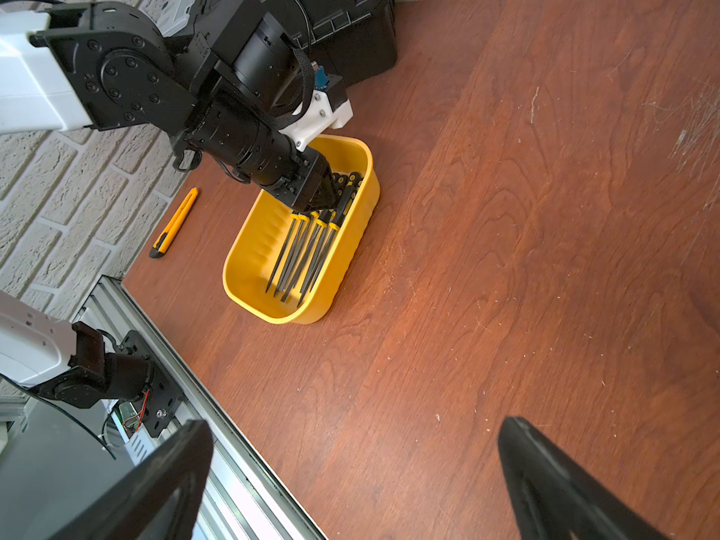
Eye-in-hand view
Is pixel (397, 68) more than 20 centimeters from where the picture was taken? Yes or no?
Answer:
Yes
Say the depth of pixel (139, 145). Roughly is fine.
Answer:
~64 centimeters
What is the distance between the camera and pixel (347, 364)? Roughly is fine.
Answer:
~37 centimeters
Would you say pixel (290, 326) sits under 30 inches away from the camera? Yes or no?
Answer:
Yes
